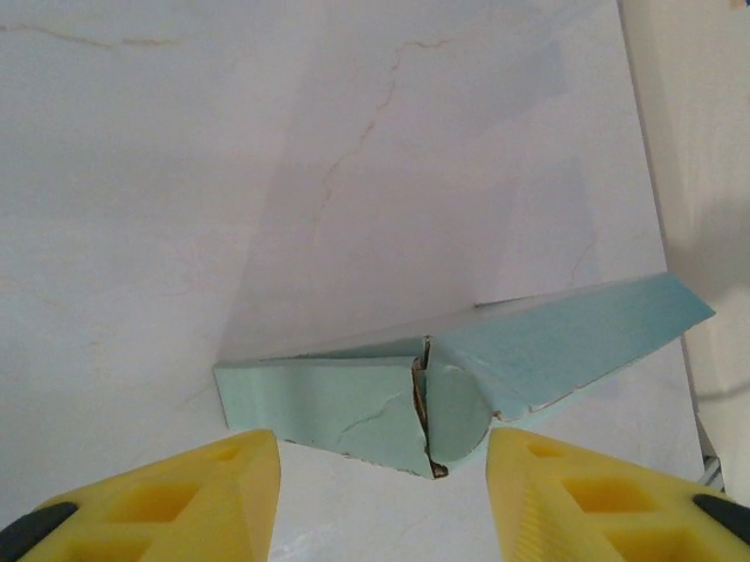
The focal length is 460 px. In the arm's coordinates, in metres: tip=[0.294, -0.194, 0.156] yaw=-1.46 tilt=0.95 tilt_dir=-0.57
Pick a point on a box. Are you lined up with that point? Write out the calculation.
Box: pixel (340, 398)
Going straight down, the gripper lands at: (167, 420)
Gap right in the picture: about 0.020 m
Gap up in the picture: about 0.010 m
Picture right, in the arm's axes = (cos(yaw), sin(yaw)) = (cos(-1.46), sin(-1.46)) = (0.111, -0.994)
Picture up, in the arm's axes = (-sin(yaw), cos(yaw)) = (0.994, 0.111)
Move = gap right * picture right + gap up * picture up = 0.020 * (0.111, -0.994) + 0.010 * (0.994, 0.111) = (0.012, -0.019) m
Target = tip + move = (0.294, -0.194) + (0.012, -0.019) = (0.306, -0.213) m
Distance to move = sqrt(0.012^2 + (-0.019)^2) = 0.022 m
Lined up (within 0.02 m)? 0.022 >= 0.02, so no
